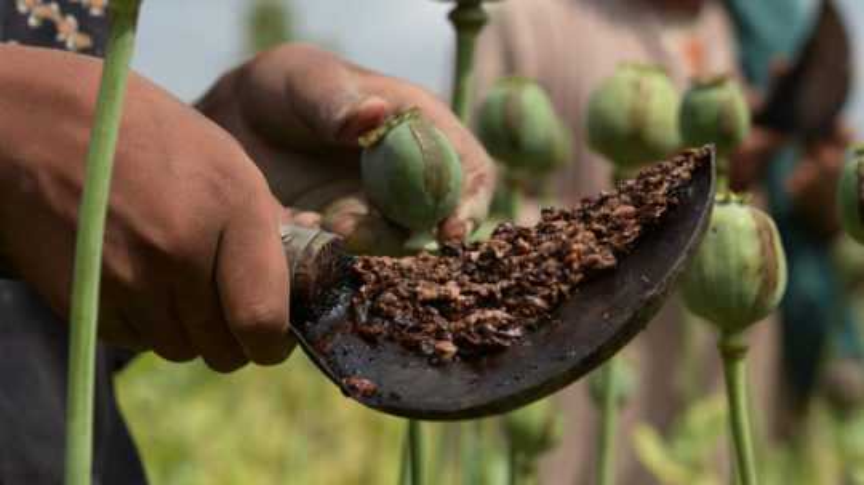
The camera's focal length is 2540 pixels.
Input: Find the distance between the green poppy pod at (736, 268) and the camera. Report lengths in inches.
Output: 35.9 inches from the camera.
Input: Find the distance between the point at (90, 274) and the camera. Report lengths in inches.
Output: 28.5 inches from the camera.
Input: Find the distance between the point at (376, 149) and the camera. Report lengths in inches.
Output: 36.0 inches from the camera.
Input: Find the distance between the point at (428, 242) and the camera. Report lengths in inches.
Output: 36.7 inches from the camera.
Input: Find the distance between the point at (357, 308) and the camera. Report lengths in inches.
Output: 33.4 inches from the camera.
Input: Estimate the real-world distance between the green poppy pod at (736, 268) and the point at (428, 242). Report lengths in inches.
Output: They're about 4.5 inches apart.
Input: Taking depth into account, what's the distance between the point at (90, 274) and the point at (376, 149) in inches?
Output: About 8.3 inches apart.
